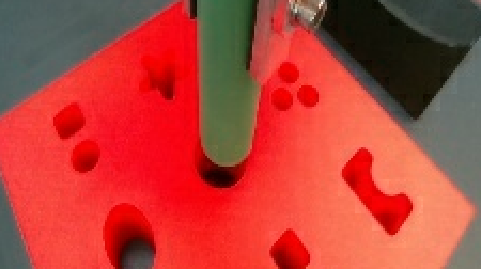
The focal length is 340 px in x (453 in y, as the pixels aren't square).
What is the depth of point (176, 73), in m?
0.255
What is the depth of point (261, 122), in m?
0.232
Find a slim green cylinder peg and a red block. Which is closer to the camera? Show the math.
Slim green cylinder peg: pixel (229, 45), depth: about 13.4 cm
Red block: pixel (180, 208), depth: about 20.3 cm
Compare the depths: 13.4 < 20.3
Closer: slim green cylinder peg
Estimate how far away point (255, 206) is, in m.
0.205
